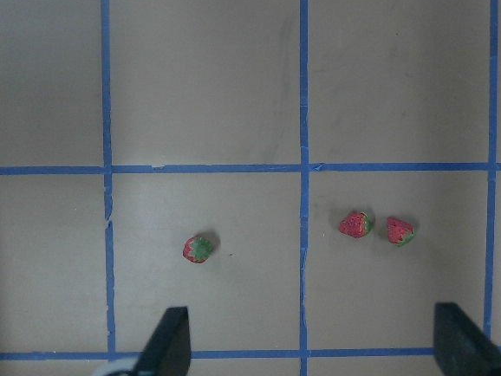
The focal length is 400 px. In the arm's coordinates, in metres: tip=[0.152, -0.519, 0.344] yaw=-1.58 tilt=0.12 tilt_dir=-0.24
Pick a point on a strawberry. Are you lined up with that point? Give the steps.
Strawberry: pixel (355, 224)
Where the gripper would land: (284, 219)
Offset right in the picture ≈ 0.084 m
Offset up in the picture ≈ -0.005 m
Picture right, in the arm's axes = (cos(yaw), sin(yaw)) = (cos(-1.58), sin(-1.58)) = (-0.009, -1.000)
Picture up, in the arm's axes = (-sin(yaw), cos(yaw)) = (1.000, -0.009)
Move = offset right · picture right + offset up · picture up = 0.084 · (-0.009, -1.000) + (-0.005) · (1.000, -0.009) = (-0.006, -0.084) m
Goal = tip + move = (0.152, -0.519) + (-0.006, -0.084) = (0.146, -0.603) m
Distance to move = √((-0.006)² + (-0.084)²) = 0.084 m
Lined up (within 0.02 m)? 0.084 ≥ 0.02, so no
